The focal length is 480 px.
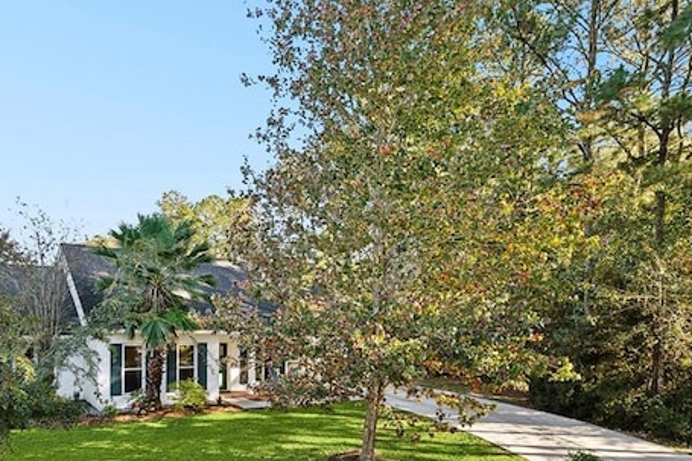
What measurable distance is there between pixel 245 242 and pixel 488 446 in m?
7.98

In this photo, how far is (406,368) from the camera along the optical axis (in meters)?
7.31

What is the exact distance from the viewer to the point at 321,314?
8454mm

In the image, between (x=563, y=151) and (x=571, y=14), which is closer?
(x=563, y=151)

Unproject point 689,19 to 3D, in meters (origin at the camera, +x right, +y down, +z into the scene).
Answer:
(7.89, -4.83, 11.93)

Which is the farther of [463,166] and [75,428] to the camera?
[75,428]

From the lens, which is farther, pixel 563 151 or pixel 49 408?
pixel 563 151

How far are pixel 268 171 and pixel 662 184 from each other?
34.3 ft

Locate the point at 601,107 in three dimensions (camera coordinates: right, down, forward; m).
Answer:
(7.06, -3.38, 14.06)

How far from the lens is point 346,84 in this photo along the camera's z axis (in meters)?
9.14

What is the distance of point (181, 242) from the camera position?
15.5 m

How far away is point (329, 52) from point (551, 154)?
5498 mm

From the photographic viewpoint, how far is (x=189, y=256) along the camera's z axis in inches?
619

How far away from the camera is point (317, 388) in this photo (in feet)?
29.0

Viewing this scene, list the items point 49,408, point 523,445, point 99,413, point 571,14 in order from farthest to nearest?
point 571,14 > point 99,413 > point 523,445 > point 49,408

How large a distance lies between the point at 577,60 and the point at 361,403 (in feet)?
49.3

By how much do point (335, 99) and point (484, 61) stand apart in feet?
10.4

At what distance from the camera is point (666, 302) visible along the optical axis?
1281 centimetres

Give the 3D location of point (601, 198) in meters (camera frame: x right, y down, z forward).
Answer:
(6.66, -0.80, 13.10)

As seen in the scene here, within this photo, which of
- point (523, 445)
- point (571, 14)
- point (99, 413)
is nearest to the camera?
point (523, 445)

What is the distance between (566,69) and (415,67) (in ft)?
41.6

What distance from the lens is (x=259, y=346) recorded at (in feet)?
29.4

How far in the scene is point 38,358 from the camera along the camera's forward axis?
27.1ft
